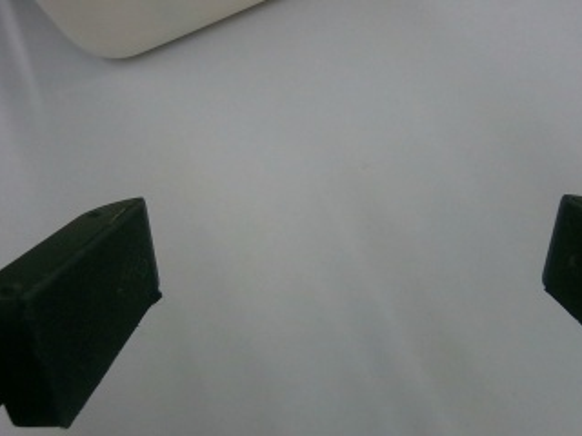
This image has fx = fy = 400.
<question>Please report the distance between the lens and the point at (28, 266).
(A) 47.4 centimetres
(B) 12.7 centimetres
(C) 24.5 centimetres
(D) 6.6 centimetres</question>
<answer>D</answer>
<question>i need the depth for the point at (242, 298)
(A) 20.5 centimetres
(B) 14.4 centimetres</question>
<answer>A</answer>
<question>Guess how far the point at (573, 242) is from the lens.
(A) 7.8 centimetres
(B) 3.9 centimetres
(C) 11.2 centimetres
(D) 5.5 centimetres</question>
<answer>A</answer>
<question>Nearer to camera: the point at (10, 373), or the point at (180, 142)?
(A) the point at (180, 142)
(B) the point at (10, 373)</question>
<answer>B</answer>
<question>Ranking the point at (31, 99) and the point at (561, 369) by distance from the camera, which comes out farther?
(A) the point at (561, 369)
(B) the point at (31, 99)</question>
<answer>B</answer>
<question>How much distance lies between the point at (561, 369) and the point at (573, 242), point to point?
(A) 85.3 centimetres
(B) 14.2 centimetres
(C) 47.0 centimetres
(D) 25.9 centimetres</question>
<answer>B</answer>
